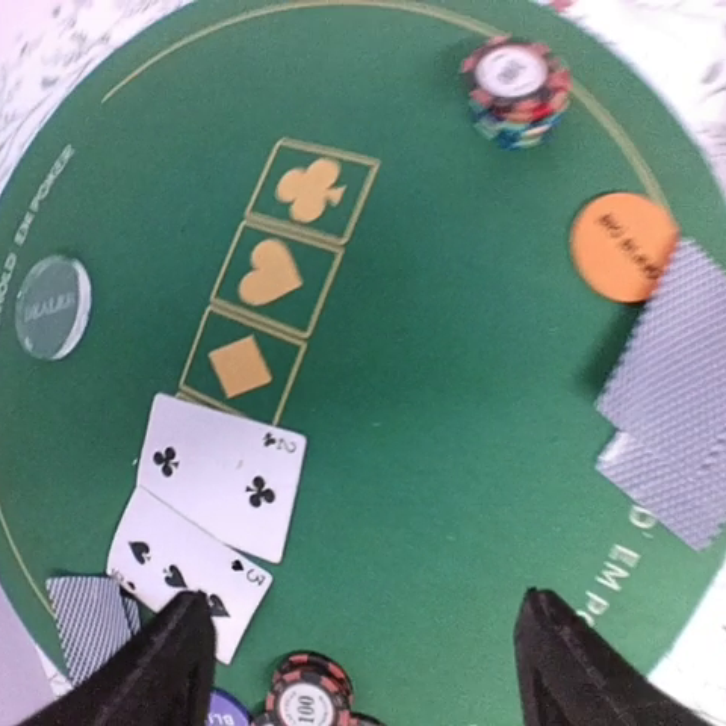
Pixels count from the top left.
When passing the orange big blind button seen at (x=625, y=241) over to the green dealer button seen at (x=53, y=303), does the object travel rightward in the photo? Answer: no
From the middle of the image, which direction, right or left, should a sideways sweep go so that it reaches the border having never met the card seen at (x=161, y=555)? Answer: right
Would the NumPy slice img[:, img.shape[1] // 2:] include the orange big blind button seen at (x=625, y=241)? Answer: yes
